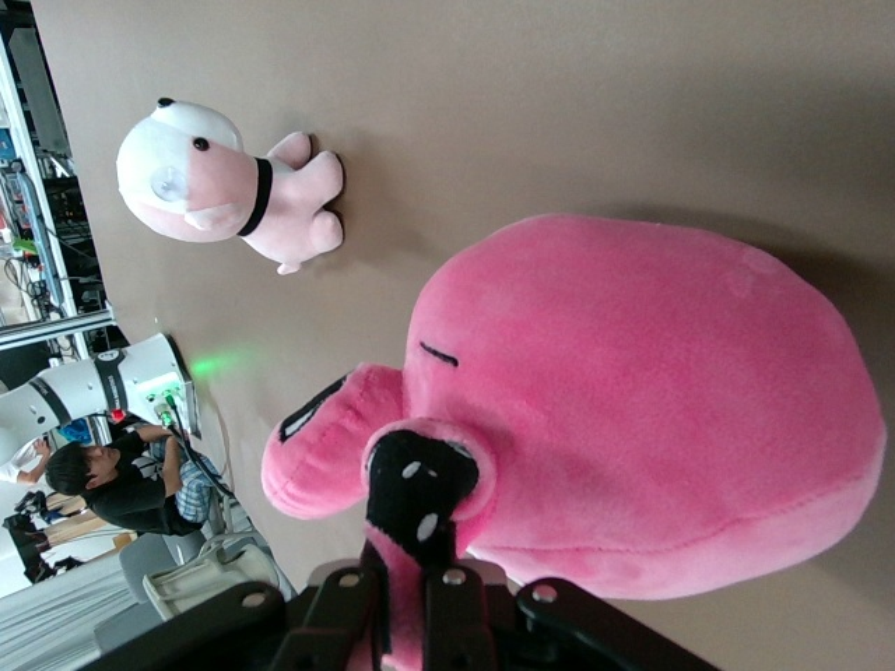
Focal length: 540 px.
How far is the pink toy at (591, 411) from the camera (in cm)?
17.6
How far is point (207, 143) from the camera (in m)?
0.418
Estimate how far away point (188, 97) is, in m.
0.732
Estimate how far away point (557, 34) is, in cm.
30.3
